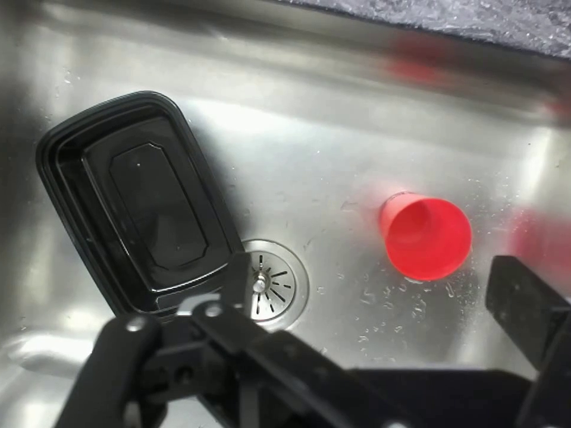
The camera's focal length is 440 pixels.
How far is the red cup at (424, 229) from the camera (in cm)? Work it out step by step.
Real size ≈ 7.5 cm
Endpoints: (415, 279), (431, 197)
Size in pixels = √((431 − 415)² + (279 − 197)²) = 84 px
Distance from the camera = focal length × real size ÷ size in pixels = 440 × 7.5 ÷ 84 = 39.3 cm
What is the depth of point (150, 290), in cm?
47.7
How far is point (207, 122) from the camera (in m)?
0.440
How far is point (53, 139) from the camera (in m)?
0.406
